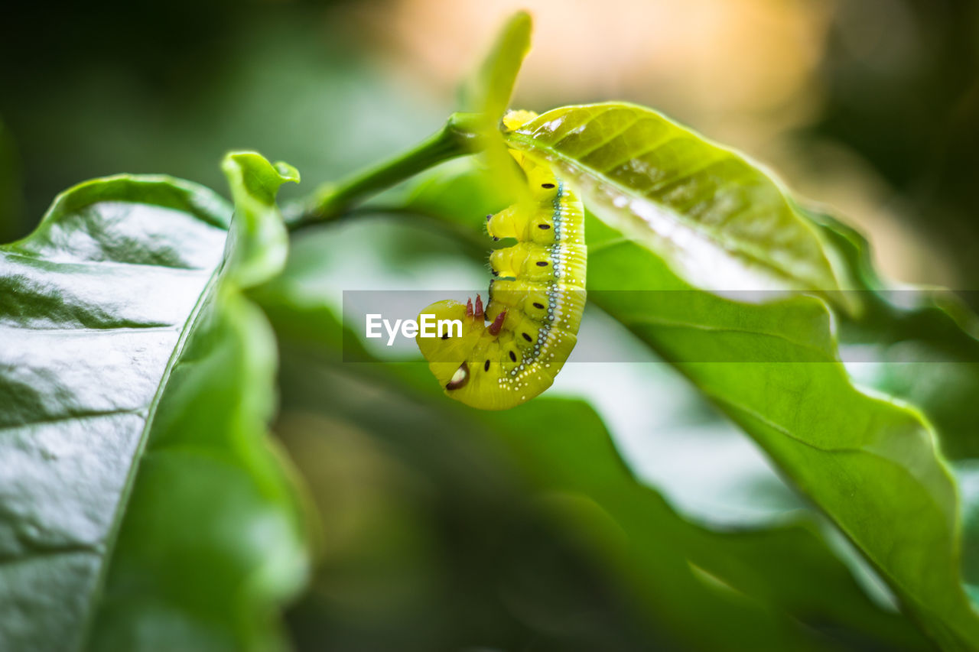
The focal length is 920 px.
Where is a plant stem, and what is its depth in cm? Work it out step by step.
Position in the image: (387, 173)
Opposite edges: (287, 223), (481, 119)
Apparent span = √((481 − 287)² + (223 − 119)²) = 220 px
Physical span ≈ 3.0 cm
Distance = focal length × physical span / apparent span = 920 × 3.0 / 220 = 12.5 cm
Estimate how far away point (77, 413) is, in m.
0.097
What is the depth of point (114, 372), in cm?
10.1
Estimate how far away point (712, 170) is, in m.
0.112
